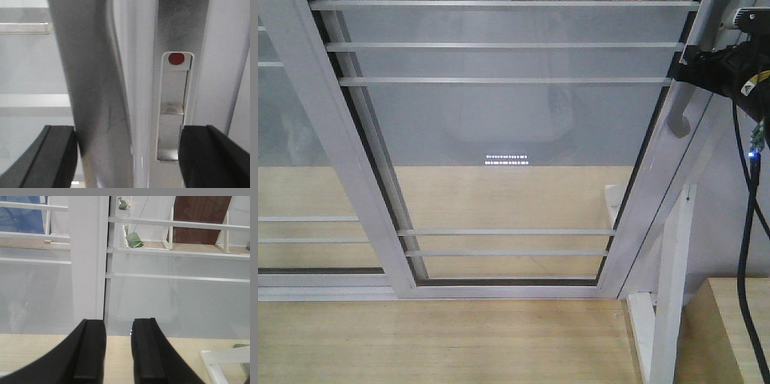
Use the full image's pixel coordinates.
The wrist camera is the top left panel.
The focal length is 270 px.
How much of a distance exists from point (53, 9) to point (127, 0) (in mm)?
127

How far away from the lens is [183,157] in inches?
4.07

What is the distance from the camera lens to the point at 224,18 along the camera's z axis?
0.194 meters

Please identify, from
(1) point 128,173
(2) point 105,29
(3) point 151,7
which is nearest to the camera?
(2) point 105,29

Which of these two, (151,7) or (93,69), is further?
(151,7)

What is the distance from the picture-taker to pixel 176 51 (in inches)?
7.25

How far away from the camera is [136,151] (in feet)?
0.780

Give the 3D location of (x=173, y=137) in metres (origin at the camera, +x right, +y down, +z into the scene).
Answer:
(0.040, 0.036, 0.226)

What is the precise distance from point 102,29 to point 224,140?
56mm

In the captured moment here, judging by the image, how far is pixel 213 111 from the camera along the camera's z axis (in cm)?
22.8

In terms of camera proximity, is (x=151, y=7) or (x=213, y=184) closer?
(x=213, y=184)

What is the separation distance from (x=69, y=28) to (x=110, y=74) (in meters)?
0.019

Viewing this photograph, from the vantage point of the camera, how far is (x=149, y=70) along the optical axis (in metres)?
0.199

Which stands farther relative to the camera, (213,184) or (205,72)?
(205,72)

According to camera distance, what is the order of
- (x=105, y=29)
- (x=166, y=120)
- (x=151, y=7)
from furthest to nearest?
(x=166, y=120), (x=151, y=7), (x=105, y=29)

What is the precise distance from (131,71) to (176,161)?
0.286 feet

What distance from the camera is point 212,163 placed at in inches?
3.36

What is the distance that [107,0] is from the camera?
6.8cm

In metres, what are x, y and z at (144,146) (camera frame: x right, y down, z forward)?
(0.017, 0.044, 0.234)

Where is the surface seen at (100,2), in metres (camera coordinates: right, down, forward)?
(-0.006, -0.024, 0.068)

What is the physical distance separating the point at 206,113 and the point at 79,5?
184mm

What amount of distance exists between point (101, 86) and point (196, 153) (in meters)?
0.038

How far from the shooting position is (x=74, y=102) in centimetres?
9.0
